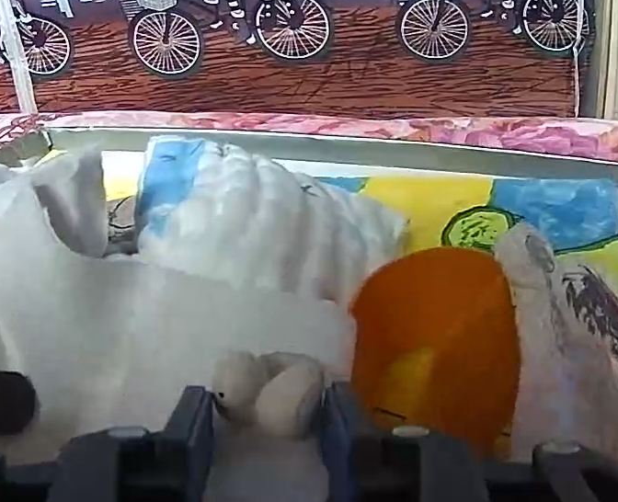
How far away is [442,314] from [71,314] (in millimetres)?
98

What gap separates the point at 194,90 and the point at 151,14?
0.408 feet

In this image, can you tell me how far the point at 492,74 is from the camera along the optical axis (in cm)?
91.4

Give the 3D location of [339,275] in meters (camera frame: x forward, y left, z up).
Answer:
(0.217, -0.010, -0.008)

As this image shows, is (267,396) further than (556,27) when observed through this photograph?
No

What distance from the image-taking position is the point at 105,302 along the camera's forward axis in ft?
0.541

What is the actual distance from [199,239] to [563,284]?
11.0 centimetres

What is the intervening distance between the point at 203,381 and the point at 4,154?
28.1 centimetres

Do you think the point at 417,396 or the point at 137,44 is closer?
the point at 417,396

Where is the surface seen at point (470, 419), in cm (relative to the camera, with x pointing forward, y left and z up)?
(15.9, -3.9, -4.1)

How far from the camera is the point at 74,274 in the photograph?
166mm

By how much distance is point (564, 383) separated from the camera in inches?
6.75

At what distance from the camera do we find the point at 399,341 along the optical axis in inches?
6.87

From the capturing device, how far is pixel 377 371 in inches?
6.57

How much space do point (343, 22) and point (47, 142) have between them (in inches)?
22.33

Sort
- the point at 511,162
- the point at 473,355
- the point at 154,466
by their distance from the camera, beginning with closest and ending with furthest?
the point at 154,466 → the point at 473,355 → the point at 511,162

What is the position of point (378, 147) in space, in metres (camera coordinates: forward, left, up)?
(0.353, -0.037, 0.054)

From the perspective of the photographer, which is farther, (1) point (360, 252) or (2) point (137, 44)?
(2) point (137, 44)

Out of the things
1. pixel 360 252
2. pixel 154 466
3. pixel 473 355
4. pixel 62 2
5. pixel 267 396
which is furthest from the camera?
pixel 62 2

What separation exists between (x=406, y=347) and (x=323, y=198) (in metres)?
0.084

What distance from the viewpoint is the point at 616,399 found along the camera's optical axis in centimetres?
17.4

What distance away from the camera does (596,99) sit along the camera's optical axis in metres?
0.935

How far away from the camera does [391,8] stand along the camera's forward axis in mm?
861
